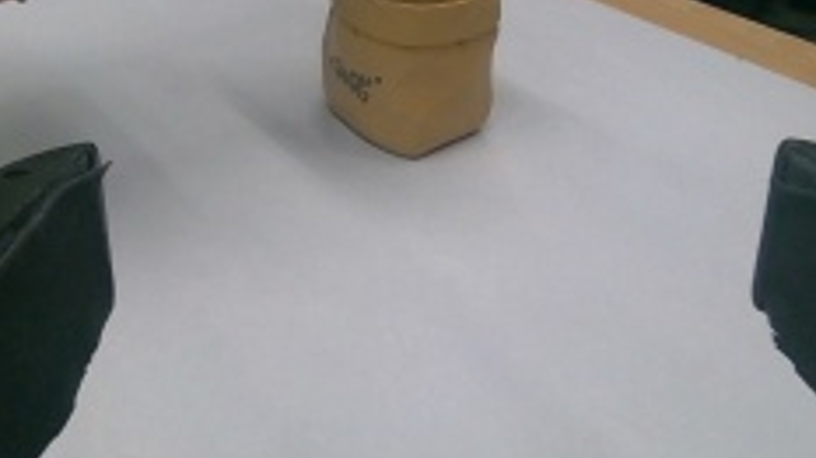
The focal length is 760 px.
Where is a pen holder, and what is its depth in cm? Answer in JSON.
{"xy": [411, 19], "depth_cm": 30.8}
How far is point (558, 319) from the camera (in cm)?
27.0
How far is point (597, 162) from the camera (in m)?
0.35
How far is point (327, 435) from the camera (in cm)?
23.0
